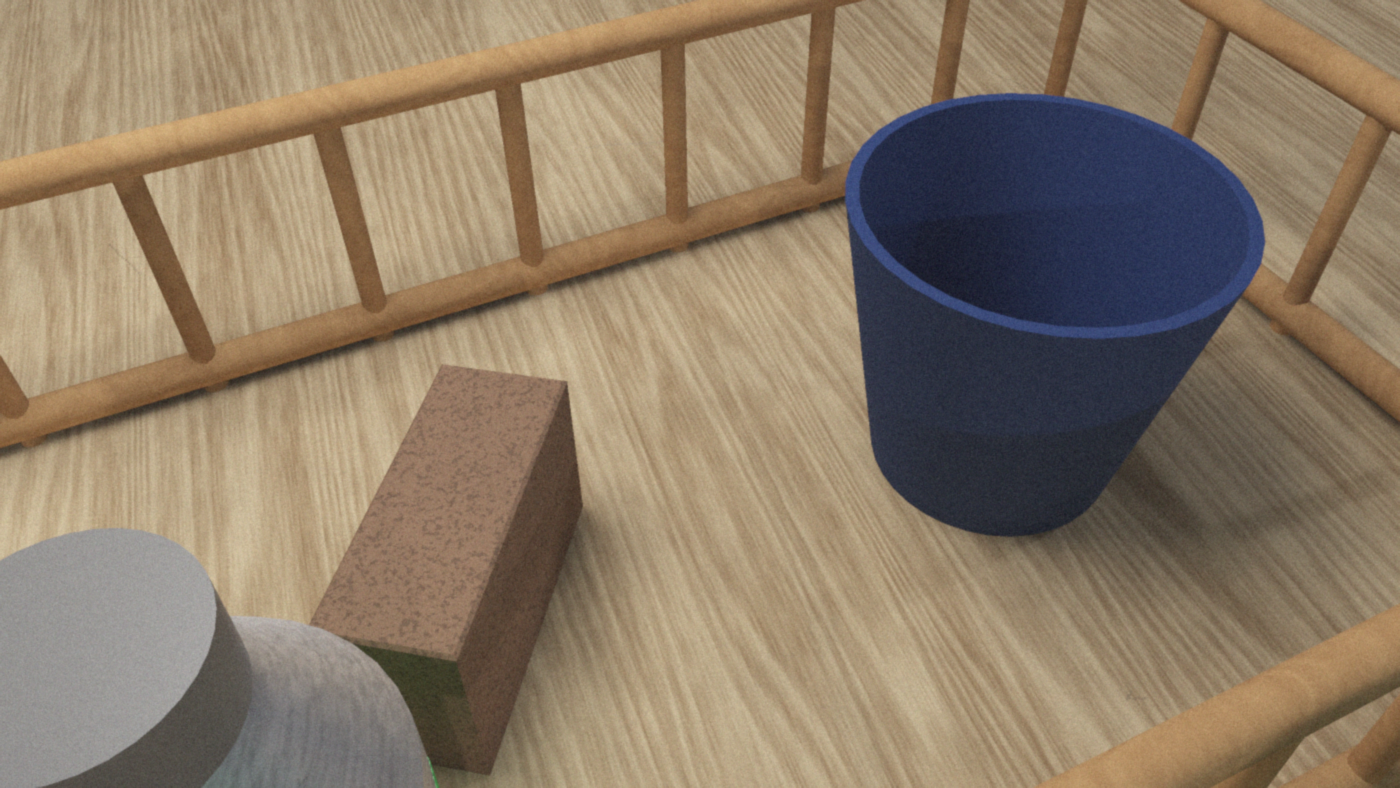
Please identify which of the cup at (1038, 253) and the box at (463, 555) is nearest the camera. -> the box
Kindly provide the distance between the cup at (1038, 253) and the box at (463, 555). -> 16.5 cm
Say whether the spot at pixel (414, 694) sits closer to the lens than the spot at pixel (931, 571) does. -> yes
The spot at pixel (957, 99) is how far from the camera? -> 27.2 cm
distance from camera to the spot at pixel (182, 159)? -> 26.6 cm
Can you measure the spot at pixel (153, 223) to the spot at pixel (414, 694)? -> 13.8 cm
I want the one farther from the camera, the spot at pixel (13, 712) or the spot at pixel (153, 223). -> the spot at pixel (153, 223)
